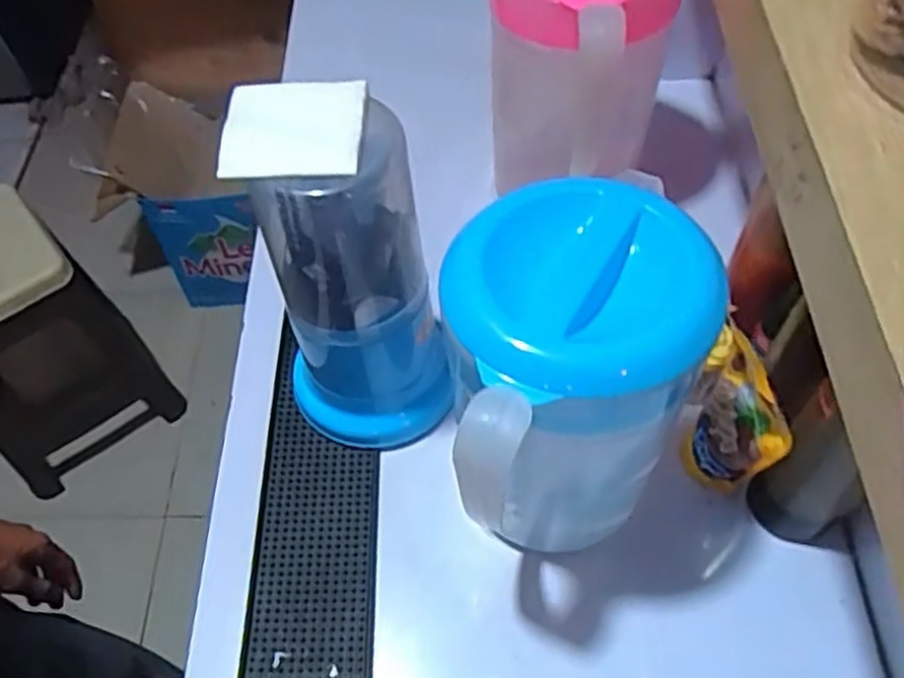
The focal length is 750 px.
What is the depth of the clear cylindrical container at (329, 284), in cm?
56.1
